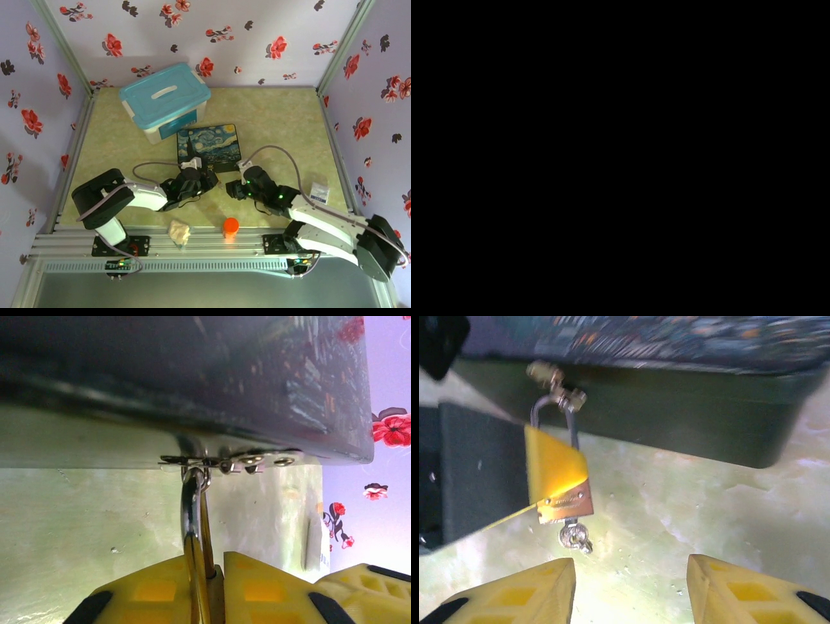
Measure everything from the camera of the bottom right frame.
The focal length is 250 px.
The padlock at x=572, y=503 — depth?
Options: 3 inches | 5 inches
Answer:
5 inches
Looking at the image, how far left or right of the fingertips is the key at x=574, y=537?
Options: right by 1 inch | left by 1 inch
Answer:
left by 1 inch
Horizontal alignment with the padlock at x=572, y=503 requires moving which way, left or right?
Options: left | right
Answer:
left
